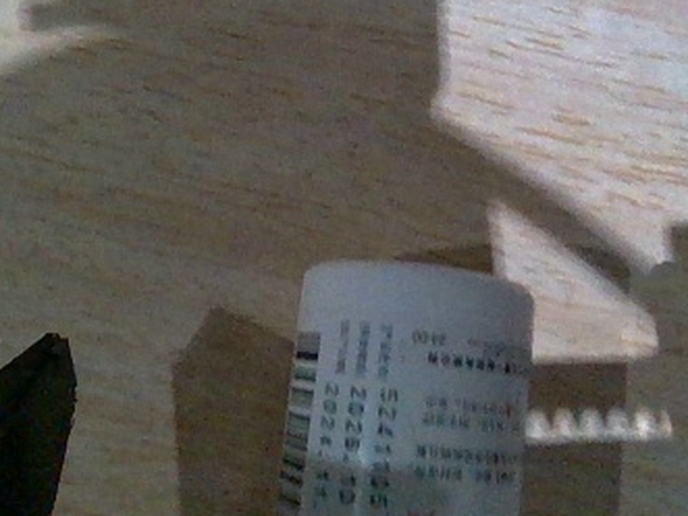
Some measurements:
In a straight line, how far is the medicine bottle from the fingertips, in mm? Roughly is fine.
That's about 15mm.
